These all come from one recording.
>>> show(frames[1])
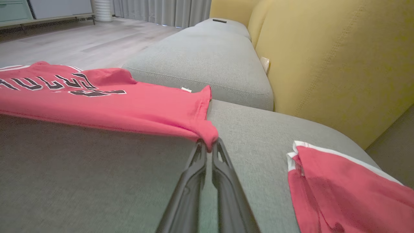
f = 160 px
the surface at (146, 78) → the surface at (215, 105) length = 0.306 m
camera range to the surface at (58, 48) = 1.470 m
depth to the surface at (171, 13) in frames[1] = 3.164 m
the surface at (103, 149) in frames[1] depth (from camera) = 0.187 m
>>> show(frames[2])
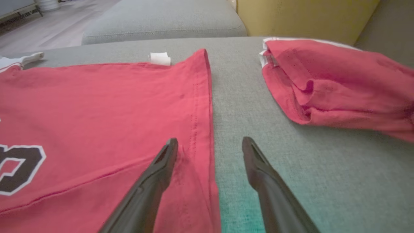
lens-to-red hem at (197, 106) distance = 0.163 m
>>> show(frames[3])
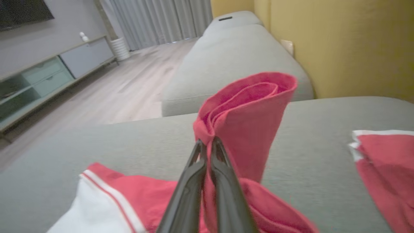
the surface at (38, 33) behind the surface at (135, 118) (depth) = 0.638 m
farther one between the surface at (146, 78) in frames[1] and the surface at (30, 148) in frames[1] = The surface at (146, 78) in frames[1]
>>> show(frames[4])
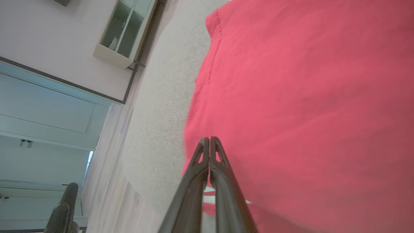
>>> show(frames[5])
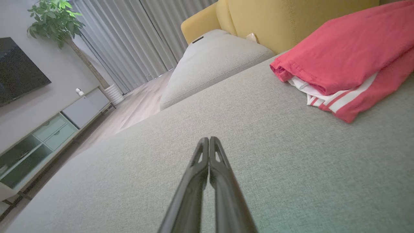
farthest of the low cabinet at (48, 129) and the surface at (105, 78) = The surface at (105, 78)
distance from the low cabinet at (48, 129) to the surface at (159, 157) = 2.375 m
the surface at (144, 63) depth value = 3.685 m
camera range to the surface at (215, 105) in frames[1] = 0.329 m
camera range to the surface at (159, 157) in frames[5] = 0.274 m
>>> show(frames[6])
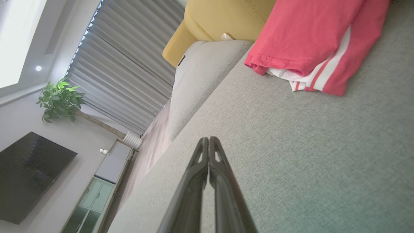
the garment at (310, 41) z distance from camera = 0.182 m
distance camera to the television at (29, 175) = 1.861 m
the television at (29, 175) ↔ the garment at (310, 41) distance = 2.949 m
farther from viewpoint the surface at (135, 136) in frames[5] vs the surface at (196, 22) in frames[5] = The surface at (196, 22) in frames[5]
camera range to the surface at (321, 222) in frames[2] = 0.105 m
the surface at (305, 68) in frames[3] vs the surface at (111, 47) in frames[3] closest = The surface at (305, 68) in frames[3]
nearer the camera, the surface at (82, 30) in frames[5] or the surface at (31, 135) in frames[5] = The surface at (31, 135) in frames[5]
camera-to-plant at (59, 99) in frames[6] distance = 2.826 m
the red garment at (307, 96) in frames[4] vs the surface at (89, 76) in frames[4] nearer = The red garment at (307, 96) in frames[4]
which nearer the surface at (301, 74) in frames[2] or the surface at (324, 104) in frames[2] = The surface at (324, 104) in frames[2]
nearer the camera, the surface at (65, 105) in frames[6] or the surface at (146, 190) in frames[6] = The surface at (146, 190) in frames[6]
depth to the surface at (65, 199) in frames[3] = 0.274 m
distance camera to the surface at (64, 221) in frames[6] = 1.840 m
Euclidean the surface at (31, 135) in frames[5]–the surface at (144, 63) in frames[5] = 2.632 m
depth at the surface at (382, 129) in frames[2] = 0.132 m
